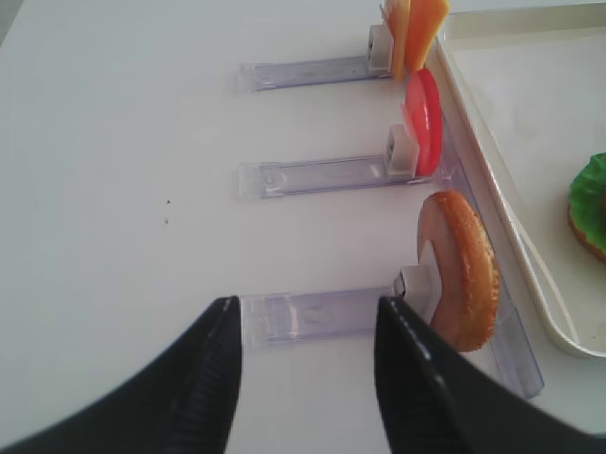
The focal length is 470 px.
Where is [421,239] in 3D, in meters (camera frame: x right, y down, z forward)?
(0.073, 0.008, 0.289)

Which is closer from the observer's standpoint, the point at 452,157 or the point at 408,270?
the point at 408,270

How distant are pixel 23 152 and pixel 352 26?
0.360 meters

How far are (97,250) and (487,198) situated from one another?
0.309m

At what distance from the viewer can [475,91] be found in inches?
17.09

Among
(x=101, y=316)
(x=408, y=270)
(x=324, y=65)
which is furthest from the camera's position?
(x=324, y=65)

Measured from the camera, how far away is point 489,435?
64mm

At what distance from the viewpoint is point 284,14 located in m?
0.534

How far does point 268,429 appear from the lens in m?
0.295

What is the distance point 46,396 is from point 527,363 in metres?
0.311

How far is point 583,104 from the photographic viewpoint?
41.0cm

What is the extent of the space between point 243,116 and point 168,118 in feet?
0.241

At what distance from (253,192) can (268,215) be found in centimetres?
2.8

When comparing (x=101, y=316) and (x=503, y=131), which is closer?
(x=101, y=316)

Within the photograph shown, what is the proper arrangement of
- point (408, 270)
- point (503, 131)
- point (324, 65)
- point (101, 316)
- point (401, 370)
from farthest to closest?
point (324, 65), point (503, 131), point (101, 316), point (408, 270), point (401, 370)

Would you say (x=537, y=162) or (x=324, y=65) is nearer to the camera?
(x=537, y=162)

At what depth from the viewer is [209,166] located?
417 mm

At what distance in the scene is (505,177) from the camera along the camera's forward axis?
1.230 ft

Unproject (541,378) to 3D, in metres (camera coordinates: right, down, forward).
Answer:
(0.143, 0.091, 0.288)

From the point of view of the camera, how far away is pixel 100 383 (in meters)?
0.323

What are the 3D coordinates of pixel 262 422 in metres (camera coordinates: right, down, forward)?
(-0.025, 0.121, 0.298)

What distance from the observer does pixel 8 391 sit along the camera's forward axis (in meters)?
0.328

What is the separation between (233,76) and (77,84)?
164 millimetres
